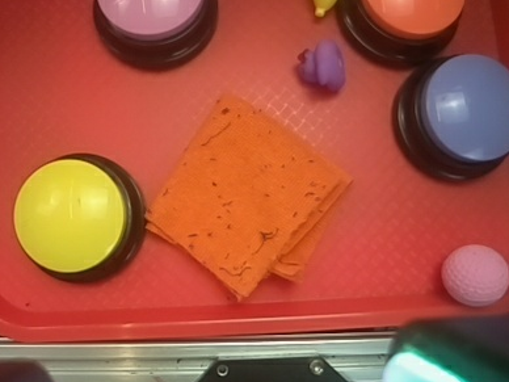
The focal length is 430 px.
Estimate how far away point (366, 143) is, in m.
0.311
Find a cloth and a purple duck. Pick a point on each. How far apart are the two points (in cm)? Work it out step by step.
Cloth: at (248, 196), depth ≈ 28.8 cm
Purple duck: at (323, 67), depth ≈ 29.4 cm
Difference in the image plane ≈ 10.3 cm
Depth difference = 29.4 - 28.8 = 0.6 cm
Straight-line distance = sqrt(difference in the image plane^2 + depth difference^2) = sqrt(10.3^2 + 0.6^2) = 10.3 cm
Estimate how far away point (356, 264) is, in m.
0.306
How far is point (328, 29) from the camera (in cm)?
31.6
